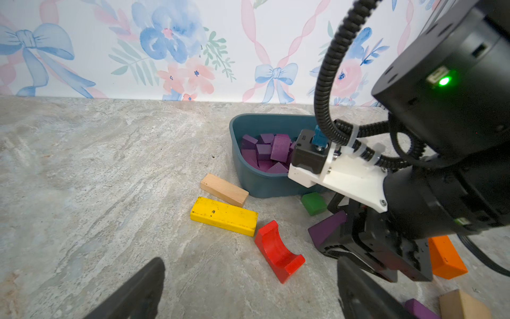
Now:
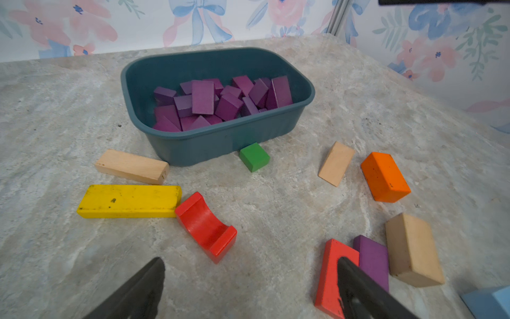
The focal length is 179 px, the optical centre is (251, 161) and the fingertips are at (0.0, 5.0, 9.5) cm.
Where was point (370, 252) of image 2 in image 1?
[424, 317]
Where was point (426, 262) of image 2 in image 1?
out of view
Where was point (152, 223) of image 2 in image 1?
[234, 236]
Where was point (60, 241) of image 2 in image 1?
[175, 232]
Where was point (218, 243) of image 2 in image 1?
[290, 266]
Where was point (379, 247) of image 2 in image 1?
[433, 316]
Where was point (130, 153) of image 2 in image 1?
[223, 179]
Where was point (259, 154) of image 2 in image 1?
[318, 202]
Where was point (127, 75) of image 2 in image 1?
[233, 123]
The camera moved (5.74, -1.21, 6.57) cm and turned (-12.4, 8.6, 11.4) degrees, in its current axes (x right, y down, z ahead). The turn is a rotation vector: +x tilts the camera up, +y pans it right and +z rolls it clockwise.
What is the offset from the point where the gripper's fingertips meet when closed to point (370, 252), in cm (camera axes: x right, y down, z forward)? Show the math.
Match in image 1: (424, 317)
Lens distortion: small, but non-square pixels can throw off triangulation
Depth by eye: about 18.1 cm
Right of the camera: about 12.1 cm
Down from the camera: about 8.6 cm
Offset = (right, down, depth) - fingertips = (12.1, 8.6, 18.1) - (0.0, 5.0, 9.5) = (12.1, 3.6, 8.6) cm
Is that point where the fingertips would close? no
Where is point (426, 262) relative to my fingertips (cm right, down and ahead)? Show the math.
Match in image 1: out of view, so can't triangulate
Depth by eye: about 16.9 cm
Right of the camera: about 16.6 cm
Down from the camera: about 8.9 cm
Offset = (right, down, depth) - fingertips = (16.6, 8.9, 16.9) - (0.0, 5.0, 9.5) = (16.6, 3.9, 7.4) cm
Is that point where the fingertips would close? no
